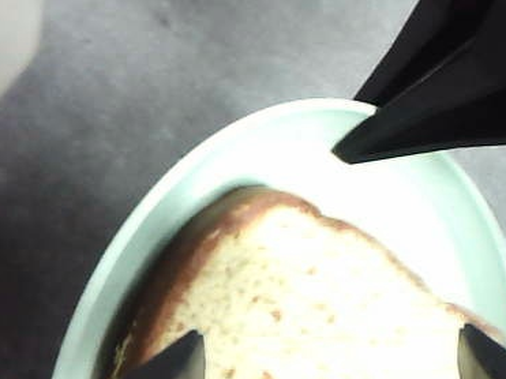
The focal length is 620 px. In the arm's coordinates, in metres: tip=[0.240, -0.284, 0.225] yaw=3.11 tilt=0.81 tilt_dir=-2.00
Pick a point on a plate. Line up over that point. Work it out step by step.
Plate: pixel (419, 205)
Going straight down, the gripper lands at: (262, 369)
Offset right in the picture ≈ 0.065 m
Offset up in the picture ≈ 0.065 m
Picture right, in the arm's axes = (cos(yaw), sin(yaw)) = (cos(3.11), sin(3.11)) = (-1.000, 0.032)
Picture up, in the arm's axes = (-sin(yaw), cos(yaw)) = (-0.032, -1.000)
Move = offset right · picture right + offset up · picture up = 0.065 · (-1.000, 0.032) + 0.065 · (-0.032, -1.000) = (-0.067, -0.063) m
Goal = tip + move = (0.240, -0.284) + (-0.067, -0.063) = (0.173, -0.347) m
Distance to move = √((-0.067)² + (-0.063)²) = 0.092 m
Lined up before the move (within 0.02 m)? 0.092 ≥ 0.02, so no
